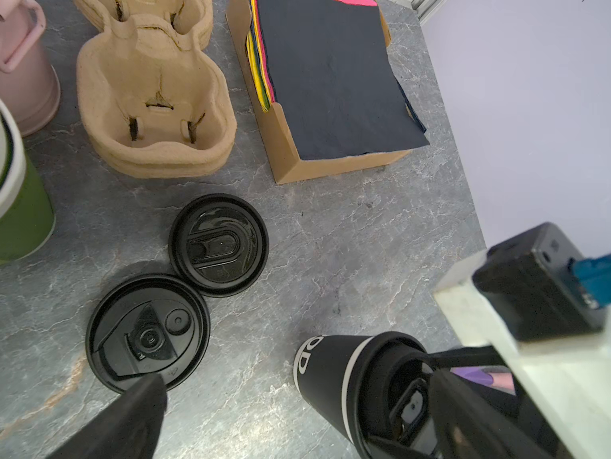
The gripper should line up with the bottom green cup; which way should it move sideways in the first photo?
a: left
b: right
a: left
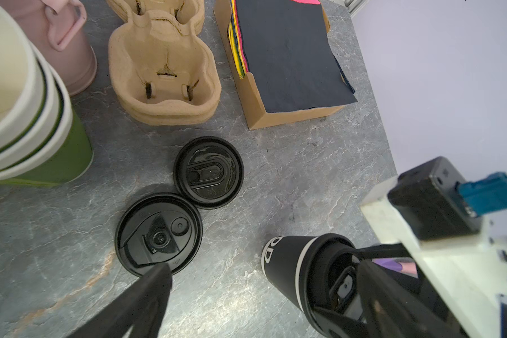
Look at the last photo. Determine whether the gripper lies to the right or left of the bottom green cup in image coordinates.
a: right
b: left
a: right
